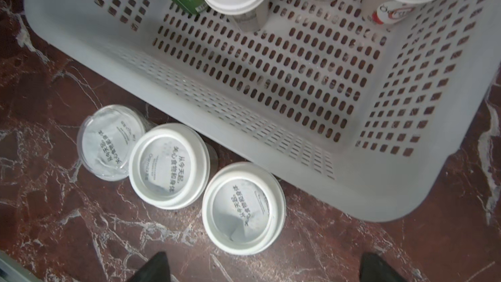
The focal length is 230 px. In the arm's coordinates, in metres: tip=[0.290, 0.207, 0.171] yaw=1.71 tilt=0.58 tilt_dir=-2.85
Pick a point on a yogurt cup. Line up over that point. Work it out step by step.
Yogurt cup: at (245, 201)
Going straight down, the gripper lands at: (275, 216)
Error right in the image ≈ -0.027 m
Error up in the image ≈ 0.008 m
Image right, in the arm's axes = (cos(yaw), sin(yaw)) = (cos(1.71), sin(1.71)) = (-0.139, 0.990)
Image up, in the arm's axes = (-sin(yaw), cos(yaw)) = (-0.990, -0.139)
Move = error right × image right + error up × image up = -0.027 × (-0.139, 0.990) + 0.008 × (-0.990, -0.139) = (-0.004, -0.028) m
Target = tip + move = (0.290, 0.207) + (-0.004, -0.028) = (0.286, 0.179) m
Distance to move = √((-0.004)² + (-0.028)²) = 0.028 m
Lined up before the move (within 0.02 m)? 0.028 ≥ 0.02, so no
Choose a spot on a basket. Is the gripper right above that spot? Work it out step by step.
Basket: at (343, 102)
Going straight down, the gripper lands at: (275, 216)
Error right in the image ≈ 0.073 m
Error up in the image ≈ 0.103 m
Image right, in the arm's axes = (cos(yaw), sin(yaw)) = (cos(1.71), sin(1.71)) = (-0.139, 0.990)
Image up, in the arm's axes = (-sin(yaw), cos(yaw)) = (-0.990, -0.139)
Move = error right × image right + error up × image up = 0.073 × (-0.139, 0.990) + 0.103 × (-0.990, -0.139) = (-0.112, 0.058) m
Target = tip + move = (0.290, 0.207) + (-0.112, 0.058) = (0.178, 0.265) m
Distance to move = √((-0.112)² + 0.058²) = 0.126 m
Lined up (within 0.02 m)? 0.126 ≥ 0.02, so no
